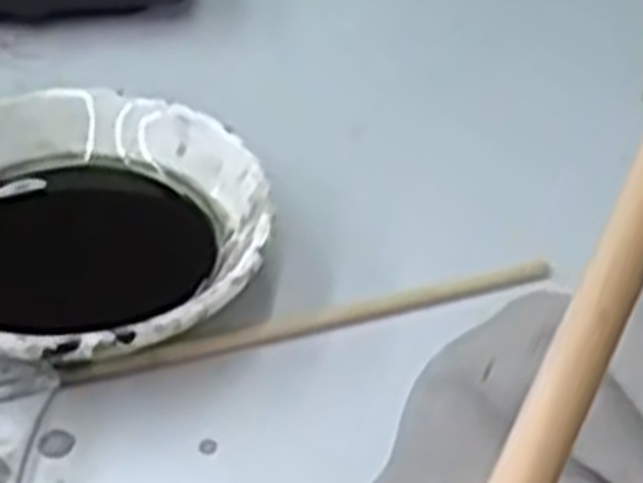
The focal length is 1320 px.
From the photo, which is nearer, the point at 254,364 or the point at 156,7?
the point at 254,364

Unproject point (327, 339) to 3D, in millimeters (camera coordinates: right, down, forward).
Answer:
(1, 23, 315)

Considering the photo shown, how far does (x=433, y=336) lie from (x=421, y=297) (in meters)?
0.010

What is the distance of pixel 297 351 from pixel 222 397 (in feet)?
0.074

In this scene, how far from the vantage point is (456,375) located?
0.226 m

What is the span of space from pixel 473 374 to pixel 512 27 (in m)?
0.380

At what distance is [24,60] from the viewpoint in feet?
1.326

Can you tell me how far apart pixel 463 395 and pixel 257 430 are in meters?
0.084

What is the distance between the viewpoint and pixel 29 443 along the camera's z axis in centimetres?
28.3

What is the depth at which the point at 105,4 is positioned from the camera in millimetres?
419

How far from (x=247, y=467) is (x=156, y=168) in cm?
9.2

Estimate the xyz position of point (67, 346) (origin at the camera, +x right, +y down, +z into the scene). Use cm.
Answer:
(-5.3, 2.2, 27.6)

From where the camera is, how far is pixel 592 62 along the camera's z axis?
0.578 metres

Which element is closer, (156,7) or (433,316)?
(433,316)

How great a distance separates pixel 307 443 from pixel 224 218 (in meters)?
0.062

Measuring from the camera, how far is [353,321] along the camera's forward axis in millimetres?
325

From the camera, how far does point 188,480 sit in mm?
283

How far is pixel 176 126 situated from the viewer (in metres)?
0.343

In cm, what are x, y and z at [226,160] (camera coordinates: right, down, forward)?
(-2.4, -2.1, 33.2)

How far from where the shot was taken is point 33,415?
28.9 centimetres
